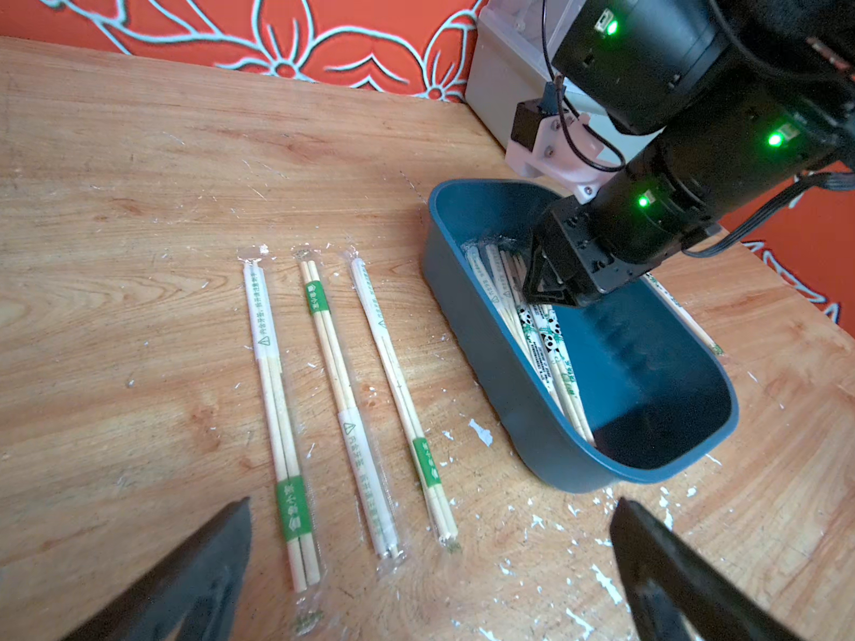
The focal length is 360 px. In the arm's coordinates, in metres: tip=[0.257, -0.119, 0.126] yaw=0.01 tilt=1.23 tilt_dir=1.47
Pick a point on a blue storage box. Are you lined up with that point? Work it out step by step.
Blue storage box: pixel (657, 391)
Where the gripper would land if lowered straight down: (359, 587)
Offset right in the picture ≈ 0.223 m
Offset up in the picture ≈ 0.128 m
Picture right, in the arm's axes = (cos(yaw), sin(yaw)) = (cos(0.01), sin(0.01)) = (1.000, 0.010)
Picture up, in the arm's axes = (-sin(yaw), cos(yaw)) = (-0.010, 1.000)
Move = offset right × picture right + offset up × picture up = 0.223 × (1.000, 0.010) + 0.128 × (-0.010, 1.000) = (0.222, 0.130) m
Goal = tip + move = (0.257, -0.119) + (0.222, 0.130) = (0.479, 0.011) m
Distance to move = √(0.222² + 0.130²) = 0.257 m
Lined up (within 0.02 m)? 0.257 ≥ 0.02, so no
